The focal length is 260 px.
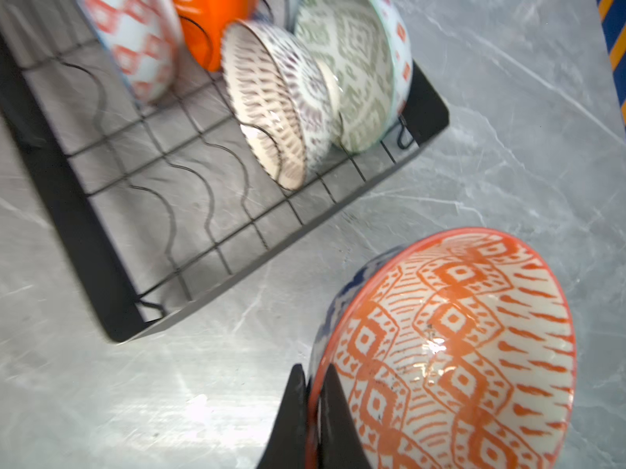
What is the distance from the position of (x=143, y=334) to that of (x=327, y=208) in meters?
0.172

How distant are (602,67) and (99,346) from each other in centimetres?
61.9

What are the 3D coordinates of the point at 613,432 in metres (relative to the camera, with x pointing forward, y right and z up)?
(0.252, 0.282, -0.174)

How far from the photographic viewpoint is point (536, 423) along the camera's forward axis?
114mm

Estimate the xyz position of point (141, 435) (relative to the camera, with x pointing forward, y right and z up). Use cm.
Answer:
(21.6, -13.7, -15.1)

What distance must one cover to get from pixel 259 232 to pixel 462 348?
0.179 meters

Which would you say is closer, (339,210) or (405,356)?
(405,356)

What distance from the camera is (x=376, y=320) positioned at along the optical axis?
5.33 inches

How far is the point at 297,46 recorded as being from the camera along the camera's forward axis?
16.0cm

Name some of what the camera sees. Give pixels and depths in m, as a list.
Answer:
- red-orange patterned bowl (455,344): 0.138 m

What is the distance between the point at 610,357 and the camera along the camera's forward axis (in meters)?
0.264

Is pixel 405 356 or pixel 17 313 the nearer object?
pixel 405 356

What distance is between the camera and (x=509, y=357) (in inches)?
4.90

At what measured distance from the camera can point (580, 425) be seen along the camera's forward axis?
0.250 metres

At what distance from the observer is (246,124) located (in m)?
0.240

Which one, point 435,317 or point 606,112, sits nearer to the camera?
point 435,317

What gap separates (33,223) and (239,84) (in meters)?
0.215

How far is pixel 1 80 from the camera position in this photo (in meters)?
0.190
